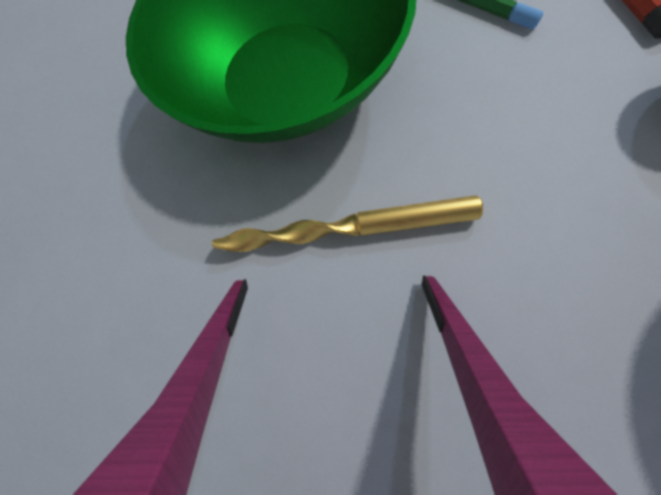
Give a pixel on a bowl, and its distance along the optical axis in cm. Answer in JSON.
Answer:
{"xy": [263, 61], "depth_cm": 16.1}

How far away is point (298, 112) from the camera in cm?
15.0

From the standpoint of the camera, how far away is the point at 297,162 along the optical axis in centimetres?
14.7

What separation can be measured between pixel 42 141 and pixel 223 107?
0.103m

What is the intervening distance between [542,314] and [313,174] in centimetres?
10.6

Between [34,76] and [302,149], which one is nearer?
[302,149]

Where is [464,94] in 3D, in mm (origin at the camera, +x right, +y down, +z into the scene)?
(61, -70, 147)

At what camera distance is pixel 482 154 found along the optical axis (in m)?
0.137

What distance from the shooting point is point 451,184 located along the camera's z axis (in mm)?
135

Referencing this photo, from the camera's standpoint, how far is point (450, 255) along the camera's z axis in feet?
0.416

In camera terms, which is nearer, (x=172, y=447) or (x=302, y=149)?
(x=172, y=447)

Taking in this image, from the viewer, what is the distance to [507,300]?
120 mm

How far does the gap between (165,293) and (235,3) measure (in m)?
0.146

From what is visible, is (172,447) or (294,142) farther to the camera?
(294,142)

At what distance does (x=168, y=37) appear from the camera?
147 millimetres

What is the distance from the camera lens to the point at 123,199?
152mm

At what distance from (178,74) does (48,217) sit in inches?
3.67

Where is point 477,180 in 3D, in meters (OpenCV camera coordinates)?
(0.062, -0.028, 0.134)
